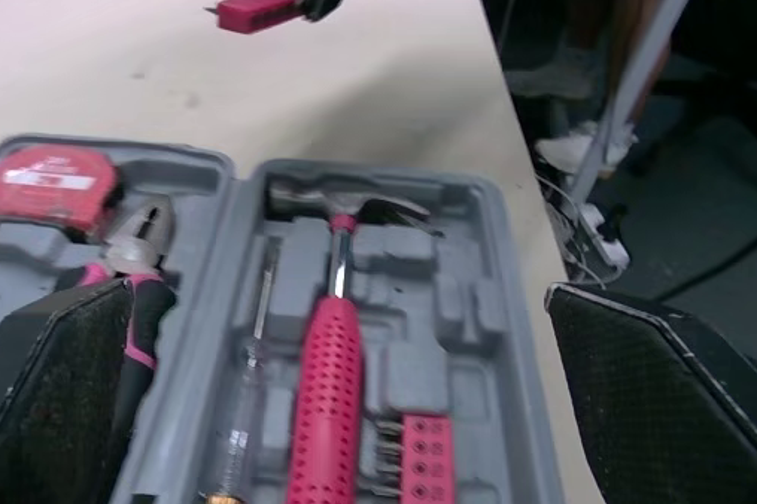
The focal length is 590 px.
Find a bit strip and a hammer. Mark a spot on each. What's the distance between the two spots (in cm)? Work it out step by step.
Bit strip: at (415, 483), depth ≈ 17.6 cm
Hammer: at (327, 425), depth ≈ 18.7 cm
Gap across the image ≈ 3.1 cm
Depth gap = 18.7 - 17.6 = 1.1 cm
Distance = sqrt(gap across the image^2 + depth gap^2) = sqrt(3.1^2 + 1.1^2) = 3.3 cm
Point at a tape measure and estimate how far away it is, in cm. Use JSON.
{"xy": [43, 184], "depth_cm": 25.9}
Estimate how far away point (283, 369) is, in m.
0.21
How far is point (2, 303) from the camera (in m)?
0.23
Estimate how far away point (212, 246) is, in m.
0.24
